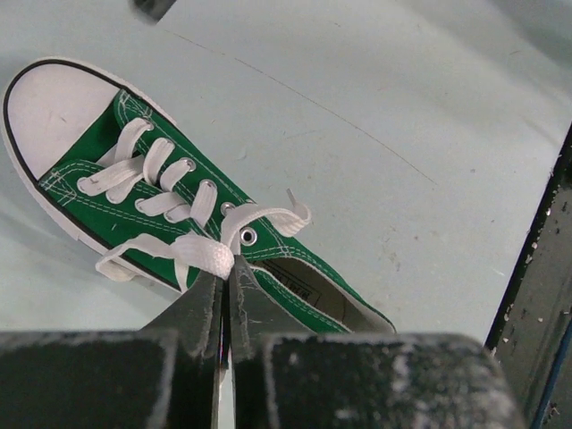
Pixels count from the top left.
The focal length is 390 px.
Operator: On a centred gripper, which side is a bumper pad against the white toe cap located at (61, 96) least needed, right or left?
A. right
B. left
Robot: A
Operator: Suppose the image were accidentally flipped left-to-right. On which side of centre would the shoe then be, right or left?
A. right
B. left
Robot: A
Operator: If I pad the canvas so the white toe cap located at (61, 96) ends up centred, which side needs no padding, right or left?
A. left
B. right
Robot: B
